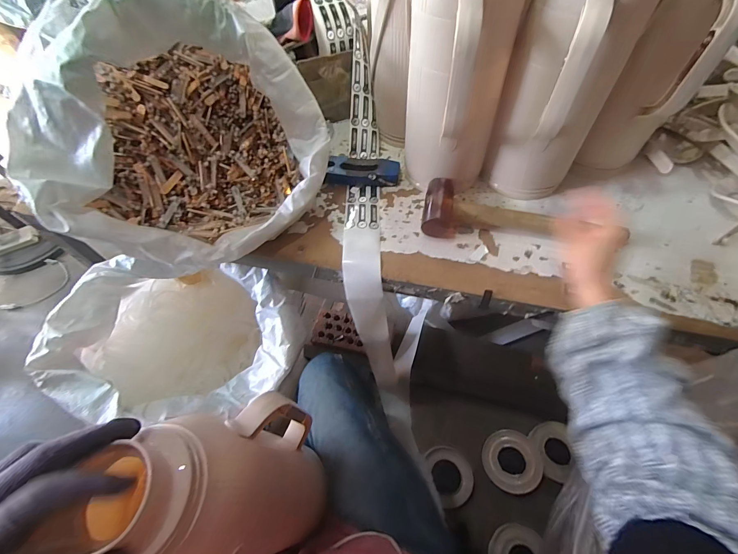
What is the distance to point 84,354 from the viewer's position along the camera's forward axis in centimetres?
60.0

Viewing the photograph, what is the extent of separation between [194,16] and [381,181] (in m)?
0.331

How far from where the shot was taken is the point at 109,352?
23.75 inches

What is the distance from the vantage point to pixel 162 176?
50.7 centimetres

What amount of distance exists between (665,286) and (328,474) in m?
0.544

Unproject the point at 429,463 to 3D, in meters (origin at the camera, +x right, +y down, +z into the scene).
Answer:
(0.156, 0.481, 0.841)

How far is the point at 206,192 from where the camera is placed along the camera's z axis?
0.519 meters

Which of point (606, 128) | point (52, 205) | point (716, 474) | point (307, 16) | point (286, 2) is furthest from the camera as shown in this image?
point (286, 2)

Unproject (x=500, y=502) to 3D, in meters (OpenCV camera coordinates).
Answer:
(0.320, 0.549, 0.792)

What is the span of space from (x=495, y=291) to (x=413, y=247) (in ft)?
0.439

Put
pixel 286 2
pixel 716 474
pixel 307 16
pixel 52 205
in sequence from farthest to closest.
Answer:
pixel 286 2
pixel 307 16
pixel 52 205
pixel 716 474

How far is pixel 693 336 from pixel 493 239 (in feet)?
0.924

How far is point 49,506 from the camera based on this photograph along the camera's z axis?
0.189 meters

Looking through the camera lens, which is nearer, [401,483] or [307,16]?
[401,483]

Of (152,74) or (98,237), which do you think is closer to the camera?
(98,237)

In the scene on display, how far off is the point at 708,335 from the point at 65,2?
3.123ft

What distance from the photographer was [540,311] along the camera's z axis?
1.500 feet

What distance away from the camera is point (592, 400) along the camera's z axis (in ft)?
1.075

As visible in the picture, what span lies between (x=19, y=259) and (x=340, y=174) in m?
1.804

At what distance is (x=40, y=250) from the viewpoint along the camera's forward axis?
1.505 meters

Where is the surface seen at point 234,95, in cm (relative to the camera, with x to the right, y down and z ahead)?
(-23.1, -31.1, 56.0)

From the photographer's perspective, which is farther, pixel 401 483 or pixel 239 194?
pixel 239 194

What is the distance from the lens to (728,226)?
0.485m
